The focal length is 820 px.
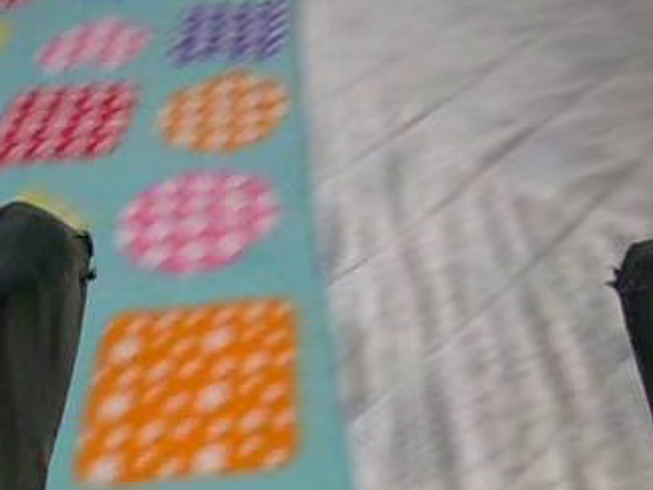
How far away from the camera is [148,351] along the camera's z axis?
1.809 ft

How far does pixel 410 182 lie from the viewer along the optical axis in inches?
26.83

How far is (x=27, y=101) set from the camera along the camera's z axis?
81.6cm

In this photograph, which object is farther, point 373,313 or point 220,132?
point 220,132

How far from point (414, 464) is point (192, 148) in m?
0.37

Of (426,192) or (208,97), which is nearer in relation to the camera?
(426,192)

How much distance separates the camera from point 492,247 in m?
0.62

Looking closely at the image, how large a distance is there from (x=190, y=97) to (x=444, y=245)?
320mm

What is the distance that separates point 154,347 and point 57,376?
1.561 feet

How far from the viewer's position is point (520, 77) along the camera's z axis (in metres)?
0.80

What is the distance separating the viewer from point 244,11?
0.94 metres

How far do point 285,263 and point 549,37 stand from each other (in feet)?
1.40

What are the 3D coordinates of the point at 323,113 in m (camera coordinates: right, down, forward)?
(-0.003, -0.123, 0.771)

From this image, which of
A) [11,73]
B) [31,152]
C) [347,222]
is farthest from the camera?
[11,73]

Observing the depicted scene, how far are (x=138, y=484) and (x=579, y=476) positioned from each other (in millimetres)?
248

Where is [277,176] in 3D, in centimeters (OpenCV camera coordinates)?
(-4.1, -5.8, 69.4)

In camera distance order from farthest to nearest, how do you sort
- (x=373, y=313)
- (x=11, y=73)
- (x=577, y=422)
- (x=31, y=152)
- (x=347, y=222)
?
(x=11, y=73) > (x=31, y=152) > (x=347, y=222) > (x=373, y=313) > (x=577, y=422)

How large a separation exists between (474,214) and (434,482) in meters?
0.24

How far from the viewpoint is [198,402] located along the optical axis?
516mm

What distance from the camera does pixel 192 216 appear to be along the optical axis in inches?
25.99

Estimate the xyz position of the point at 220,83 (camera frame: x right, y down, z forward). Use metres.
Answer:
(-0.106, -0.161, 0.819)

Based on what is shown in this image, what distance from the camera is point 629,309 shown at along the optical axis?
102 mm

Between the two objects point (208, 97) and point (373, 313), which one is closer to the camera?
point (373, 313)
